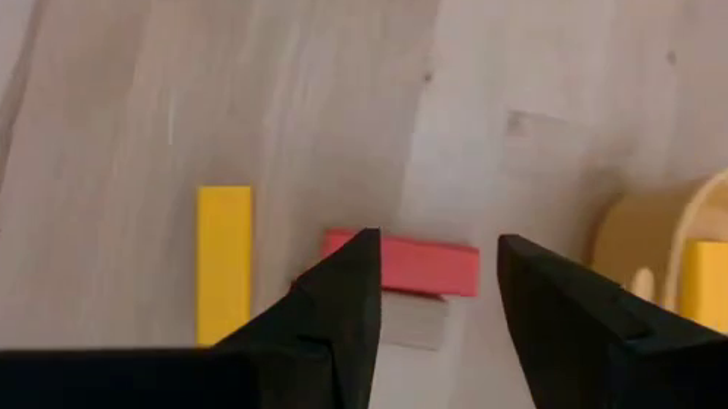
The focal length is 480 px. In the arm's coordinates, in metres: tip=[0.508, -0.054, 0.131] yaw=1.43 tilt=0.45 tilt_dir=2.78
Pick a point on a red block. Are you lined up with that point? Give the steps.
Red block: pixel (417, 263)
Going straight down, the gripper lands at: (385, 224)
Error right in the picture ≈ 0.015 m
Error up in the picture ≈ -0.019 m
Picture right, in the arm's axes = (cos(yaw), sin(yaw)) = (cos(1.43), sin(1.43)) = (0.140, 0.990)
Picture up, in the arm's axes = (-sin(yaw), cos(yaw)) = (-0.990, 0.140)
Move = error right * picture right + error up * picture up = 0.015 * (0.140, 0.990) + (-0.019) * (-0.990, 0.140) = (0.021, 0.012) m
Target = tip + move = (0.508, -0.054) + (0.021, 0.012) = (0.529, -0.042) m
Distance to move = sqrt(0.021^2 + 0.012^2) = 0.024 m
Lined up (within 0.02 m)? 0.024 >= 0.02, so no
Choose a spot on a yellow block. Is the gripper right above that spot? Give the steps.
Yellow block: pixel (224, 262)
Going straight down, the gripper lands at: (385, 224)
Error right in the picture ≈ -0.075 m
Error up in the picture ≈ -0.018 m
Picture right, in the arm's axes = (cos(yaw), sin(yaw)) = (cos(1.43), sin(1.43)) = (0.140, 0.990)
Picture up, in the arm's axes = (-sin(yaw), cos(yaw)) = (-0.990, 0.140)
Move = error right * picture right + error up * picture up = -0.075 * (0.140, 0.990) + (-0.018) * (-0.990, 0.140) = (0.007, -0.077) m
Target = tip + move = (0.508, -0.054) + (0.007, -0.077) = (0.515, -0.131) m
Distance to move = sqrt(0.007^2 + (-0.077)^2) = 0.077 m
Lined up (within 0.02 m)? 0.077 >= 0.02, so no
